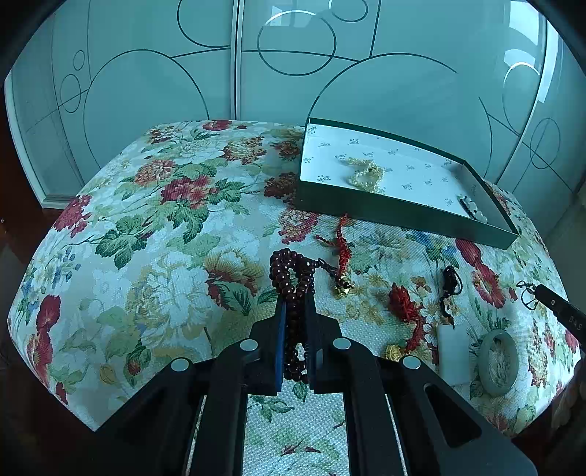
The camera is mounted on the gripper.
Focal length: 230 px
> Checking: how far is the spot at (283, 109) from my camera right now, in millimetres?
I'd say 416 mm.
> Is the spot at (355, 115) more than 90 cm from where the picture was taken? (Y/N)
N.
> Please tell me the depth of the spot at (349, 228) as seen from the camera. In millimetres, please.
Close to 222 mm.
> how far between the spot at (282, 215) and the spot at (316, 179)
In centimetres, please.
Approximately 7.9 cm.
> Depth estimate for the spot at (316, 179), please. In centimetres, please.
I'd estimate 26.9 cm.
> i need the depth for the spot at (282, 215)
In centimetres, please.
Maybe 22.4 cm.
